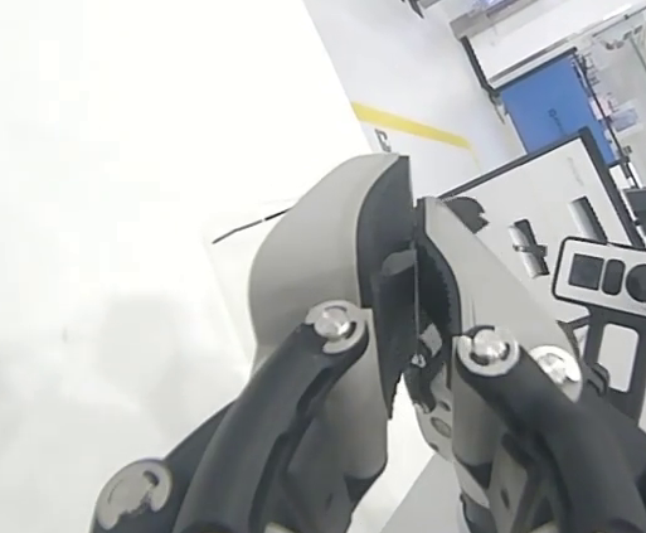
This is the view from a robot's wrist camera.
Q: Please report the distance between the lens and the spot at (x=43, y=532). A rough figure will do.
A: 0.23 metres.
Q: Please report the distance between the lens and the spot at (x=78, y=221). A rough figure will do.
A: 0.29 metres.
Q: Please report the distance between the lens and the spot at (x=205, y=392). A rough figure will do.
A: 0.32 metres.
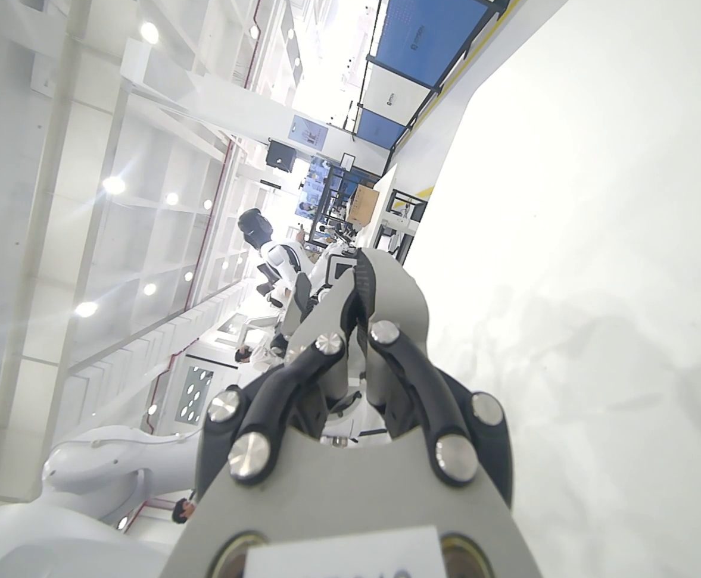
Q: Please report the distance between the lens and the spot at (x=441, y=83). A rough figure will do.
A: 3.05 metres.
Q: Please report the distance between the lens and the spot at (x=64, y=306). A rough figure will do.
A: 3.02 metres.
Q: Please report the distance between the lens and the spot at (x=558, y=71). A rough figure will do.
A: 0.29 metres.
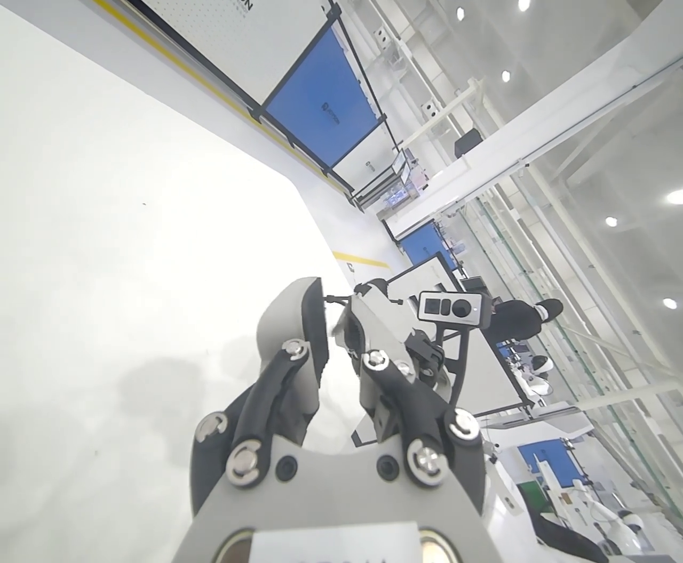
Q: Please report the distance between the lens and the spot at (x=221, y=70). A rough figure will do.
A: 1.74 metres.
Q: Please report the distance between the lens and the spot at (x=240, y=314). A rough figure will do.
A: 0.30 metres.
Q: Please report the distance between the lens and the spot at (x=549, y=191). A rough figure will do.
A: 3.22 metres.
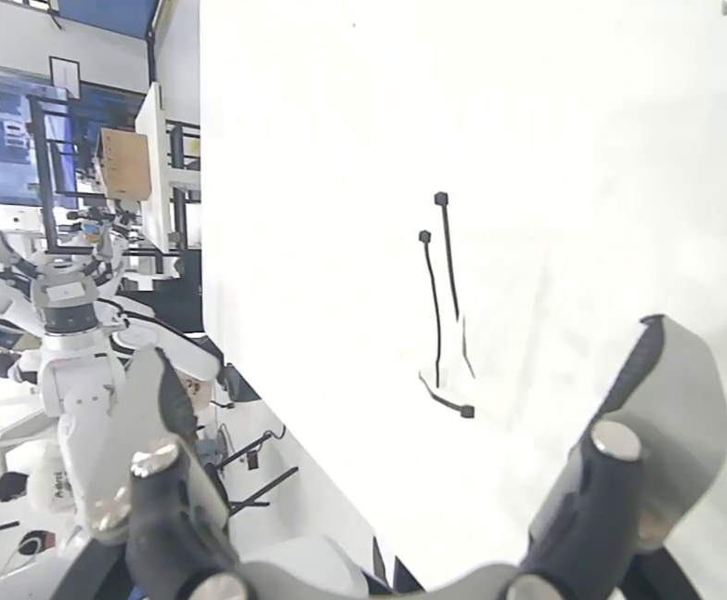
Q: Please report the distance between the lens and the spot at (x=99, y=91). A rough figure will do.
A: 4.16 metres.
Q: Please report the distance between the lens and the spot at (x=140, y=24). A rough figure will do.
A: 4.23 metres.
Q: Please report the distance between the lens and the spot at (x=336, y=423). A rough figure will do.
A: 0.35 metres.
